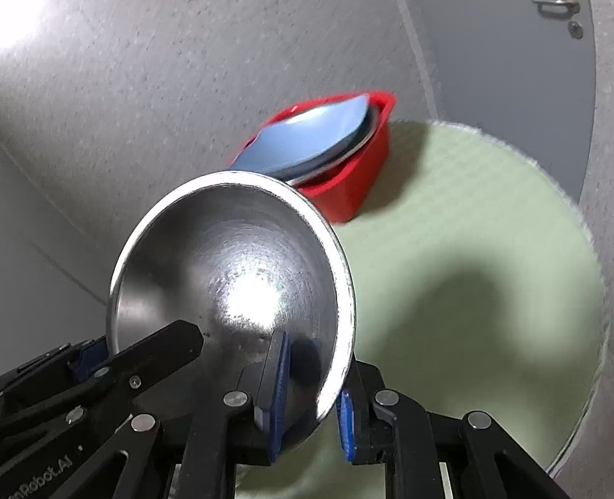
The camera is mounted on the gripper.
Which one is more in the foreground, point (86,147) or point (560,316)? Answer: point (560,316)
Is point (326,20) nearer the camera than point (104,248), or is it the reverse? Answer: point (326,20)
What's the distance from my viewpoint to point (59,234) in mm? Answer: 1126
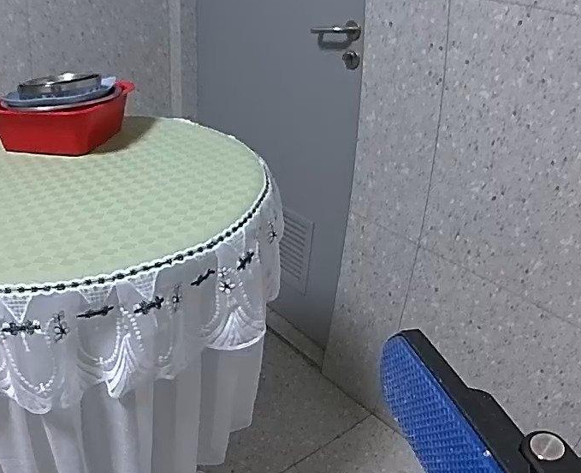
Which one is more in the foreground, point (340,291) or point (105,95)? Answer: point (105,95)
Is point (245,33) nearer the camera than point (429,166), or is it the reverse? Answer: point (429,166)
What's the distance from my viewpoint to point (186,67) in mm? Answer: 2025
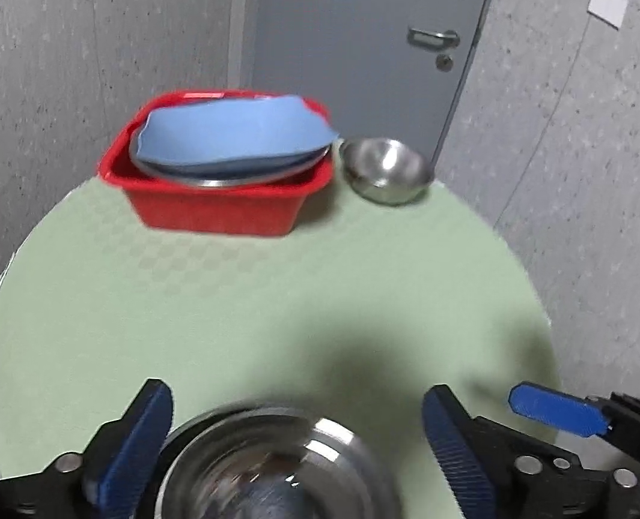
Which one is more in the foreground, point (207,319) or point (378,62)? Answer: point (207,319)
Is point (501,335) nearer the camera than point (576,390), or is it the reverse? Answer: point (501,335)
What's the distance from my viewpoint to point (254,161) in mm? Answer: 340
